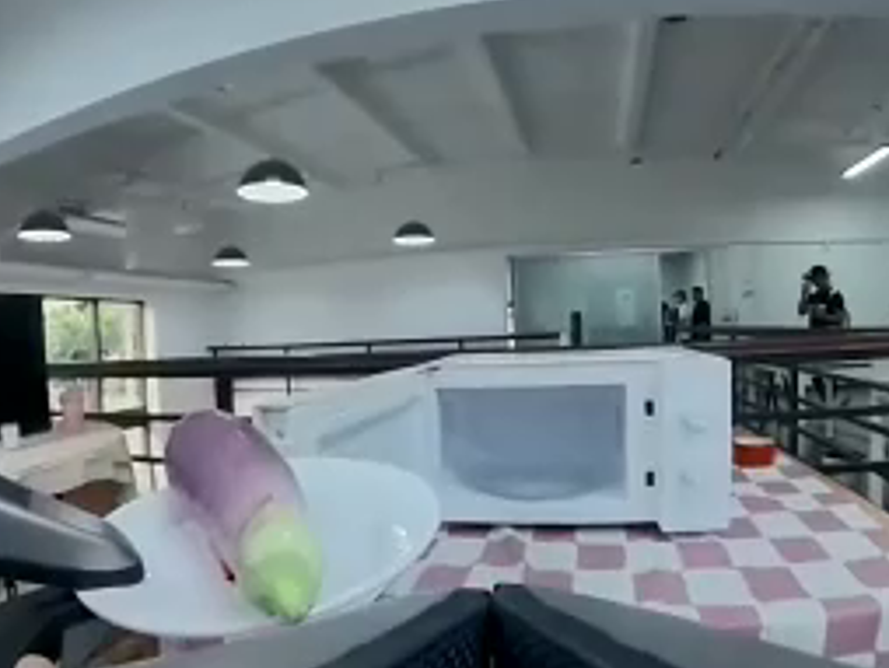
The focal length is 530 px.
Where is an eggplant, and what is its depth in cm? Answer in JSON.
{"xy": [236, 480], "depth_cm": 17.7}
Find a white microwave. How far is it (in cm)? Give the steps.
Position in the image: (561, 438)
Edge pixels: (495, 354), (495, 522)
Apparent size = 522 − 354 = 168 px
Real size ≈ 25.6 cm
Distance = focal length × real size ÷ apparent size = 530 × 25.6 ÷ 168 = 80.8 cm
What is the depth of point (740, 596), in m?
0.516
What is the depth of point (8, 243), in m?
4.119
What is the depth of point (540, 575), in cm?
61.6
